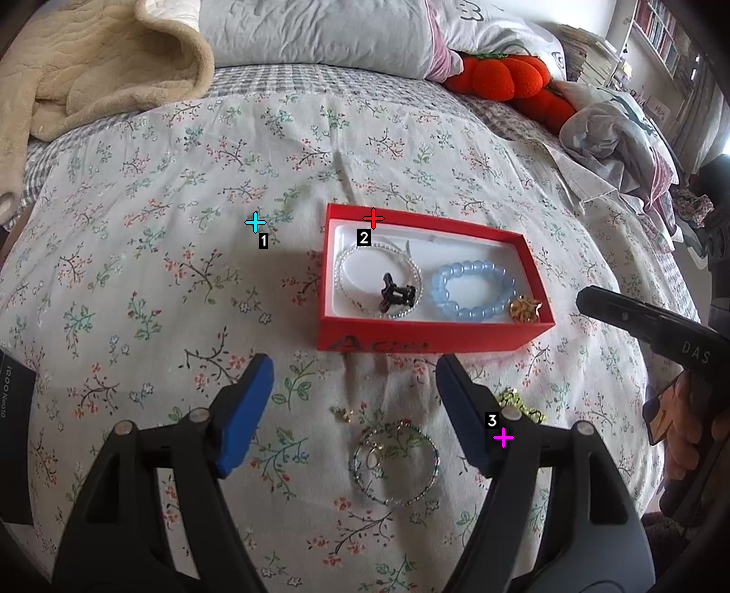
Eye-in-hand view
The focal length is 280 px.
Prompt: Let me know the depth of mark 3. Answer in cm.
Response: about 6.4 cm

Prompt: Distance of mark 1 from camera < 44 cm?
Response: yes

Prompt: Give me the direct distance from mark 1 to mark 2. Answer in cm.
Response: about 11.3 cm

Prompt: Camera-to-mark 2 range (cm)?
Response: about 20.7 cm

